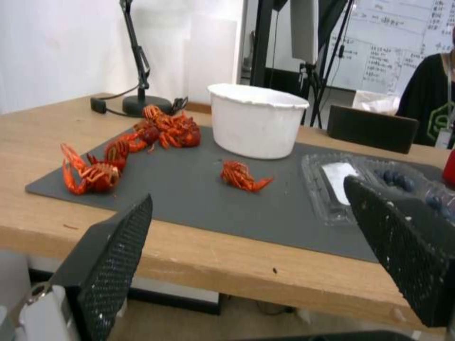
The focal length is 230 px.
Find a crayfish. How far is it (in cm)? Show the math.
Pixel: (236, 174)
Edge pixels: (223, 168), (264, 187)
Apparent span = sqrt((264 - 223)^2 + (187 - 168)^2) = 45 px
True span ≈ 6.7 cm
Depth = focal length * true span / apparent span = 230 * 6.7 / 45 = 34.2 cm
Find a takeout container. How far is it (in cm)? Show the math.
Pixel: (255, 120)
Edge pixels: (212, 116), (298, 128)
Apparent span = sqrt((298 - 212)^2 + (128 - 116)^2) = 87 px
True span ≈ 18.0 cm
Depth = focal length * true span / apparent span = 230 * 18.0 / 87 = 47.6 cm
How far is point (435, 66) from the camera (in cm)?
151.9
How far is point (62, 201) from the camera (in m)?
0.281
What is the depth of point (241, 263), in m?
0.230
